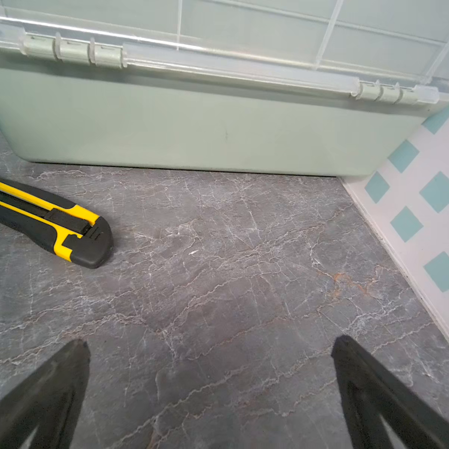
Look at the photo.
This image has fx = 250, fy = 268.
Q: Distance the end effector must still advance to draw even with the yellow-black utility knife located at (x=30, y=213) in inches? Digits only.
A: 4.4
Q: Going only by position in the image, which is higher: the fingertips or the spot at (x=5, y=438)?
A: the fingertips
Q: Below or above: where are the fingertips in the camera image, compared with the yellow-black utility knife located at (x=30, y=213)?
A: below
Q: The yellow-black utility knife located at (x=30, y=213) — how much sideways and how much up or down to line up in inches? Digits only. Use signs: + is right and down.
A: [-5.5, -0.1]
